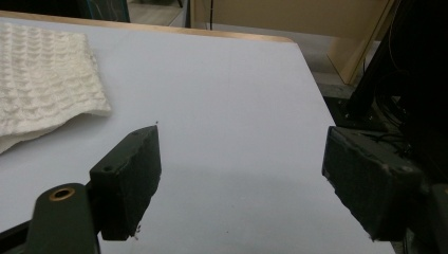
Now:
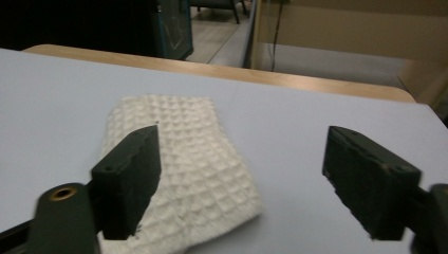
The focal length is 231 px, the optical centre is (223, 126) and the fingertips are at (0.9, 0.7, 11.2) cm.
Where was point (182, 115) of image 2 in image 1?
[44, 43]
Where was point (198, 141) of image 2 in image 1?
[57, 63]
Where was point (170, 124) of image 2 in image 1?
[25, 47]
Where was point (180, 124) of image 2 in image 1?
[38, 49]
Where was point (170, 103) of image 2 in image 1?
[33, 33]
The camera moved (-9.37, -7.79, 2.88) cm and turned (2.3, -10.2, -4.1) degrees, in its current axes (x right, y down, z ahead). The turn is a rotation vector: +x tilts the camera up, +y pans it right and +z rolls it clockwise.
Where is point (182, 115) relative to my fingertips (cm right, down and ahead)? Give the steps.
Match in image 1: (44, 43)
Lens distortion: small
Without the rotation = (44, 43) rotated by (-2.3, 10.2, 4.1) degrees = (109, 52)
Disparity in x = 109 - 182 = -73 px
Pixels from centre = 109 - 223 = -114 px
Depth = (focal length × move right - pixels from centre × move ahead) / disparity = (231 × (-9.37) - (-114) × 2.88) / (-73) = (-2164.47 - (-328.32)) / (-73) = -1836.15 / (-73) = 25.2 cm
Right of the camera = (x - centre x) × depth / focal length = (182 - 223) × 25.2 / 231 = -4.5 cm
Down from the camera = (y - centre y) × depth / focal length = (115 - 126) × 25.2 / 231 = -1.2 cm
Offset = (right, down, depth) - fingertips = (-4.5, -1.2, 25.2) - (0.9, 0.7, 11.2) = (-5.4, -1.9, 14.0) cm
Between the fingers? no
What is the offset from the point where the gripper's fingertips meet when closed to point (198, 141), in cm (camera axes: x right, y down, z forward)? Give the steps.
Match in image 1: (57, 63)
Lens distortion: small
Without the rotation = (57, 63) rotated by (-2.3, 10.2, 4.1) degrees = (118, 69)
Disparity in x = 118 - 198 = -80 px
Pixels from centre = 118 - 223 = -105 px
Depth = (focal length × move right - pixels from centre × move ahead) / disparity = (231 × (-9.37) - (-105) × 2.88) / (-80) = (-2164.47 - (-302.4)) / (-80) = -1862.07 / (-80) = 23.3 cm
Right of the camera = (x - centre x) × depth / focal length = (198 - 223) × 23.3 / 231 = -2.5 cm
Down from the camera = (y - centre y) × depth / focal length = (141 - 126) × 23.3 / 231 = 1.5 cm
Offset = (right, down, depth) - fingertips = (-2.5, 1.5, 23.3) - (0.9, 0.7, 11.2) = (-3.4, 0.8, 12.1) cm
Between the fingers? no
